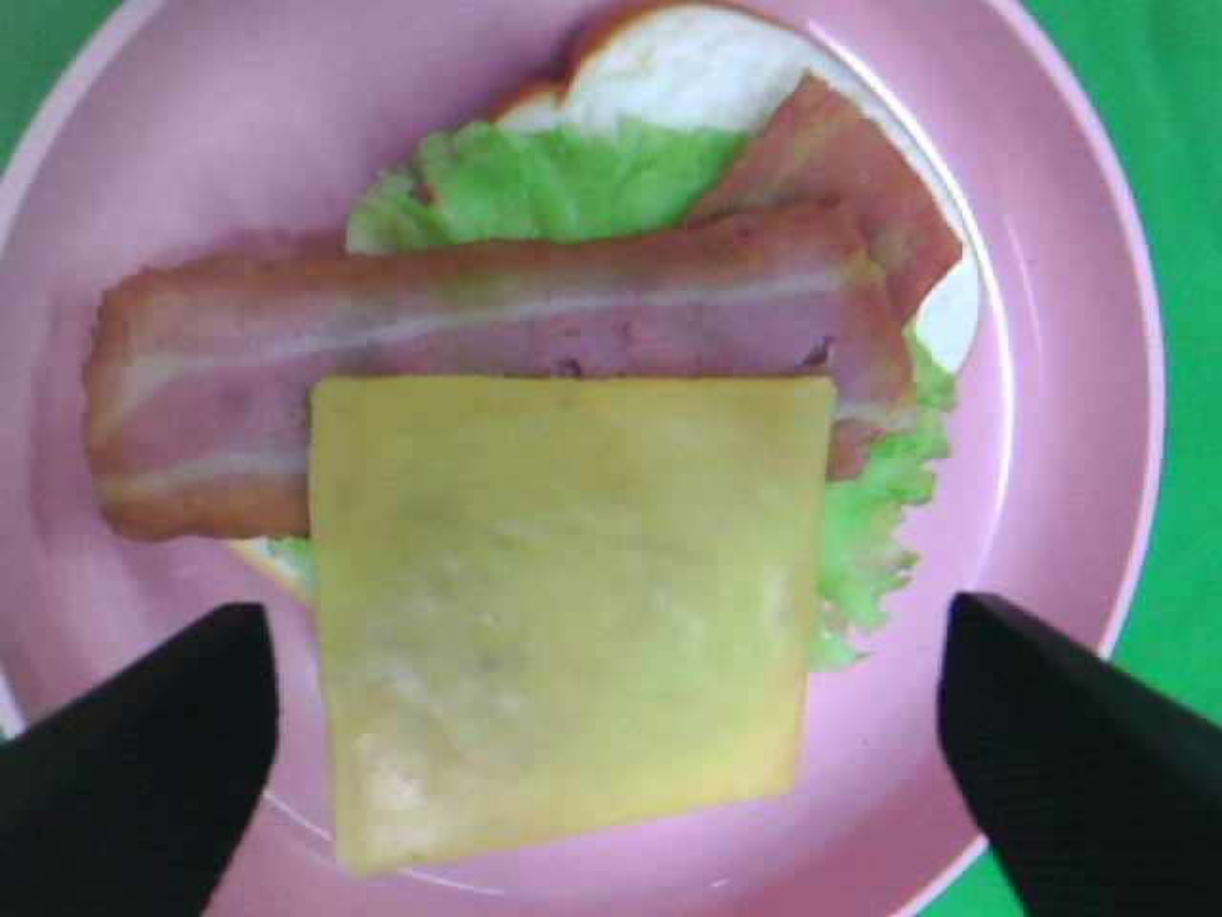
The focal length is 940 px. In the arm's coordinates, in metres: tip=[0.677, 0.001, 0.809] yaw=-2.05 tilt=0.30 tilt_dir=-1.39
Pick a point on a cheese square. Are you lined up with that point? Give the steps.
Cheese square: pixel (566, 564)
Going straight down, the gripper lands at: (568, 597)
Gap right in the image ≈ -0.001 m
Gap up in the image ≈ 0.005 m
Image right, in the arm's axes = (cos(yaw), sin(yaw)) = (cos(-2.05), sin(-2.05)) = (-0.461, -0.887)
Image up, in the arm's axes = (-sin(yaw), cos(yaw)) = (0.887, -0.461)
Move = gap right × image right + gap up × image up = -0.001 × (-0.461, -0.887) + 0.005 × (0.887, -0.461) = (0.005, -0.001) m
Goal = tip + move = (0.677, 0.001) + (0.005, -0.001) = (0.682, 0.000) m
Length of the move = √(0.005² + (-0.001)²) = 0.005 m
Lined up (within 0.02 m)? 0.005 < 0.02, so yes
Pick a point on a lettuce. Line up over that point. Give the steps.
Lettuce: pixel (478, 182)
Going straight down, the gripper lands at: (568, 597)
Gap right in the image ≈ -0.011 m
Gap up in the image ≈ 0.062 m
Image right, in the arm's axes = (cos(yaw), sin(yaw)) = (cos(-2.05), sin(-2.05)) = (-0.461, -0.887)
Image up, in the arm's axes = (-sin(yaw), cos(yaw)) = (0.887, -0.461)
Move = gap right × image right + gap up × image up = -0.011 × (-0.461, -0.887) + 0.062 × (0.887, -0.461) = (0.060, -0.019) m
Goal = tip + move = (0.677, 0.001) + (0.060, -0.019) = (0.737, -0.018) m
Length of the move = √(0.060² + (-0.019)²) = 0.063 m
Lined up to begin with (within 0.02 m)? 0.063 ≥ 0.02, so no
